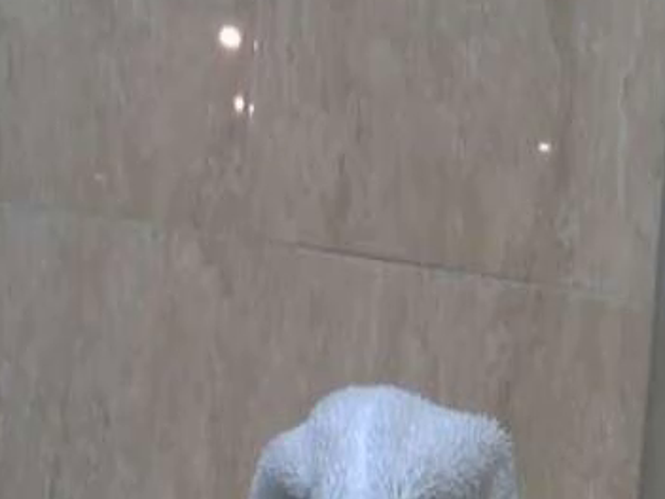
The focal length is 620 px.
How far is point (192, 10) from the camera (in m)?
0.351
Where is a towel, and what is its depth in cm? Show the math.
Location: (379, 456)
Endpoints: (254, 479), (516, 479)
Size in the image = 516 - 254 = 262 px
Physical size ≈ 7.7 cm
Depth = focal length * physical size / size in the image = 620 * 7.7 / 262 = 18.2 cm
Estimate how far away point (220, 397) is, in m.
0.350
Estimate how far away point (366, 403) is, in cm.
18.3
